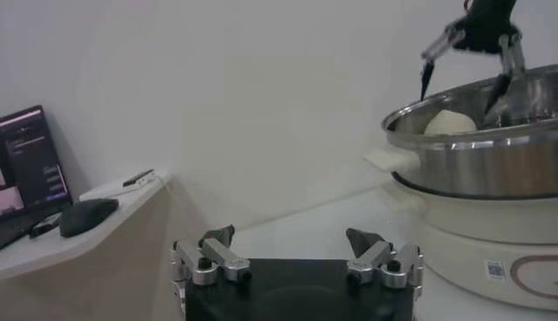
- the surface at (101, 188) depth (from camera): 68.1 cm
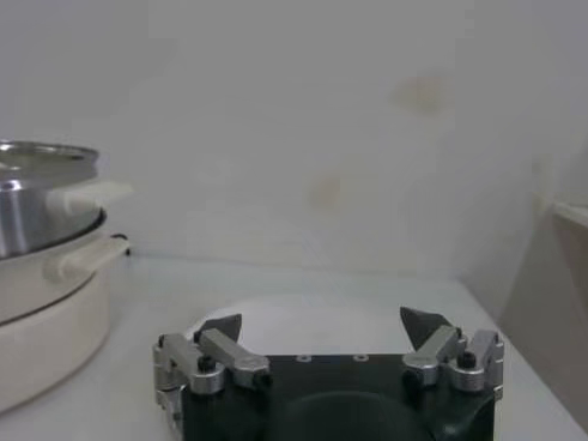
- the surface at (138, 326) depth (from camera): 51.4 cm
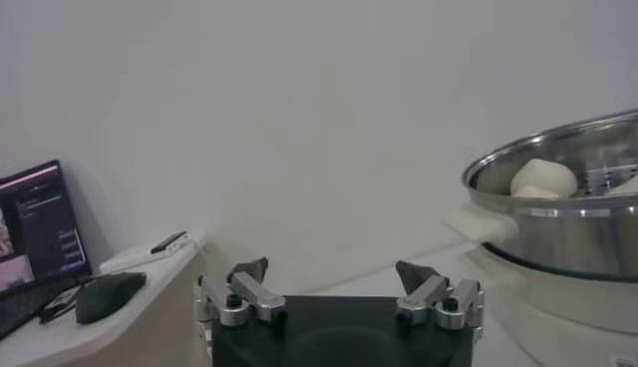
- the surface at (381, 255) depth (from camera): 70.4 cm
